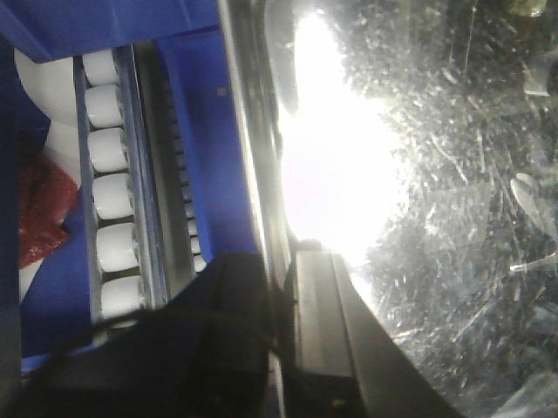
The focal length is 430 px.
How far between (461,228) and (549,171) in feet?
0.14

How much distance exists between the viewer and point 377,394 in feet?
0.21

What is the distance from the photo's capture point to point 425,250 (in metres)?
0.15

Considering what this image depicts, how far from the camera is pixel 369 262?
148mm

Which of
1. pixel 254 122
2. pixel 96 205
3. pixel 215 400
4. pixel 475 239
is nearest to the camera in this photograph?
pixel 215 400

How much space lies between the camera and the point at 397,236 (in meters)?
0.15

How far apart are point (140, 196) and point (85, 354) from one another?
0.29 metres

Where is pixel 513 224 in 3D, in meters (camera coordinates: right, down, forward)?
(0.091, 0.013, 0.160)

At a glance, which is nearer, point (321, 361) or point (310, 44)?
point (321, 361)

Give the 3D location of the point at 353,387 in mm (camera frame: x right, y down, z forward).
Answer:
(13, 31, 68)

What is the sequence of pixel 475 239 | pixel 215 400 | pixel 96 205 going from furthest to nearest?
pixel 96 205 > pixel 475 239 > pixel 215 400

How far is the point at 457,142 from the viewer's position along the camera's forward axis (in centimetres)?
14.3

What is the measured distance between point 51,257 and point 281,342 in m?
0.51

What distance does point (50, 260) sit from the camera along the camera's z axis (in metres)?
0.54

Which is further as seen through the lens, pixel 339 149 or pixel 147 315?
pixel 339 149

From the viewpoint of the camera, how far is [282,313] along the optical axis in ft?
0.34

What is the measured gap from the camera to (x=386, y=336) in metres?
0.08

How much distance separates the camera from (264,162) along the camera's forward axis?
11.9cm

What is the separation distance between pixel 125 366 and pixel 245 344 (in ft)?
0.08

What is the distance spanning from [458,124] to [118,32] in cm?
26.6

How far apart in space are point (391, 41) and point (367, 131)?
0.093ft

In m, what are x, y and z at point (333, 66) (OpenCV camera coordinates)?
(0.020, -0.037, 0.131)

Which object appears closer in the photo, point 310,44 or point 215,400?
point 215,400
